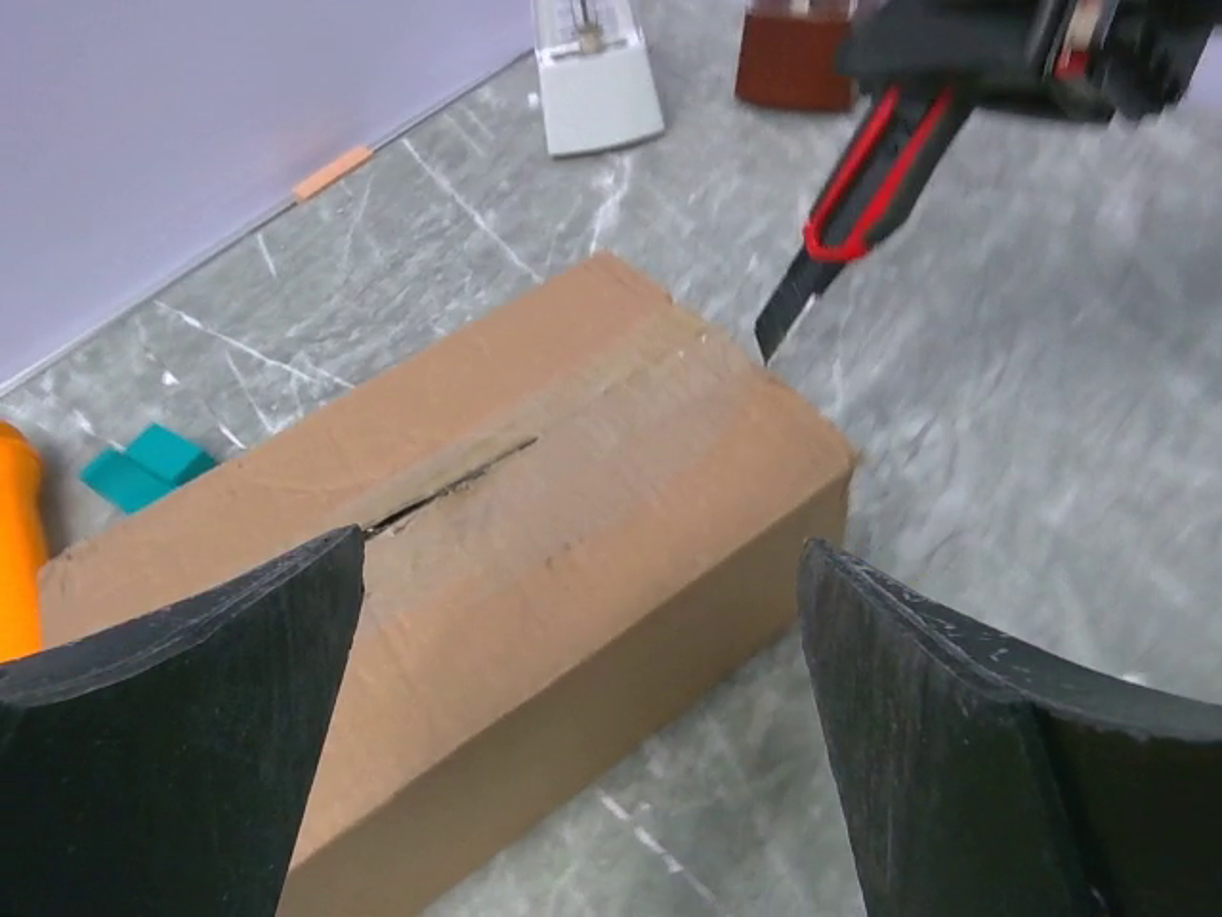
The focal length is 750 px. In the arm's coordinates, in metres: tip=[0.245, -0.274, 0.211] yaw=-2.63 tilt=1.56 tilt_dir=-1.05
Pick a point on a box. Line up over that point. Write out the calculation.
Box: at (587, 491)
Going straight down, the gripper lands at: (662, 810)
Error right in the picture ≈ -0.015 m
Error up in the picture ≈ 0.080 m
Picture right, in the arm's axes = (cos(yaw), sin(yaw)) = (cos(-2.63), sin(-2.63)) = (-0.872, -0.490)
Picture up, in the arm's axes = (-sin(yaw), cos(yaw)) = (0.490, -0.872)
Move = error right × picture right + error up × picture up = -0.015 × (-0.872, -0.490) + 0.080 × (0.490, -0.872) = (0.052, -0.062) m
Target = tip + move = (0.245, -0.274) + (0.052, -0.062) = (0.297, -0.336) m
Distance to move = √(0.052² + (-0.062)²) = 0.081 m
Lined up before moving (within 0.02 m)? 0.081 ≥ 0.02, so no
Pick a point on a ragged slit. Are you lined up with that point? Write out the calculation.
Ragged slit: at (392, 524)
Going straight down, the gripper lands at: (662, 810)
Error right in the picture ≈ -0.086 m
Error up in the picture ≈ 0.070 m
Picture right, in the arm's axes = (cos(yaw), sin(yaw)) = (cos(-2.63), sin(-2.63)) = (-0.872, -0.490)
Picture up, in the arm's axes = (-sin(yaw), cos(yaw)) = (0.490, -0.872)
Move = error right × picture right + error up × picture up = -0.086 × (-0.872, -0.490) + 0.070 × (0.490, -0.872) = (0.109, -0.019) m
Target = tip + move = (0.245, -0.274) + (0.109, -0.019) = (0.354, -0.293) m
Distance to move = √(0.109² + (-0.019)²) = 0.111 m
Lined up (within 0.02 m)? 0.111 ≥ 0.02, so no
